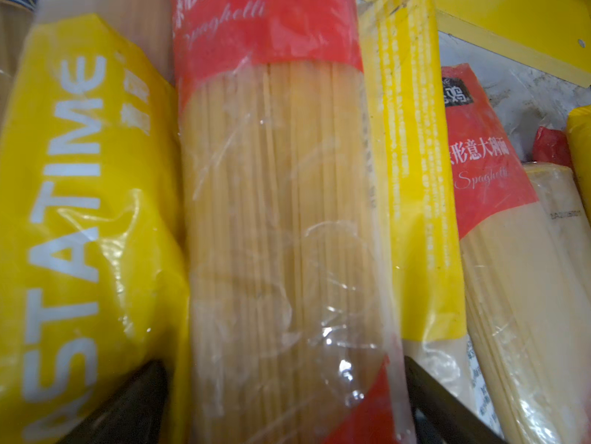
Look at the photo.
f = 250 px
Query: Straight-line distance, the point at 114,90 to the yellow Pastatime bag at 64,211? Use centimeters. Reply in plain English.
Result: The distance of the point at 114,90 from the yellow Pastatime bag at 64,211 is about 4.0 cm.
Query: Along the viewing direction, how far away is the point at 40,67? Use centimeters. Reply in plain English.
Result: The estimated depth of the point at 40,67 from the camera is 7.4 cm.
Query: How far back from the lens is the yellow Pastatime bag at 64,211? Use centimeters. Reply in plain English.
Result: The yellow Pastatime bag at 64,211 appears at a camera distance of 6.4 cm.
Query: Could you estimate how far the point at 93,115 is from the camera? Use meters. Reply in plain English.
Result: The estimated depth of the point at 93,115 from the camera is 0.074 m.
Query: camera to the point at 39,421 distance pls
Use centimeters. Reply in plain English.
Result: In this image, the depth of the point at 39,421 is roughly 5.4 cm.
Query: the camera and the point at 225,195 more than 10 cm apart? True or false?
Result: false
